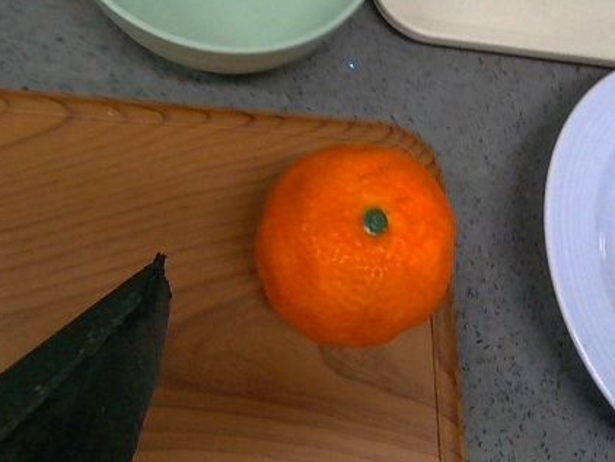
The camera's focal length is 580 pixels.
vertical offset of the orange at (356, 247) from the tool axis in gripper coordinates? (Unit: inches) You'd move 1.6 in down.
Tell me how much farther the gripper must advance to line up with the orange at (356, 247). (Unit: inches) 2.7 in along the approach axis.
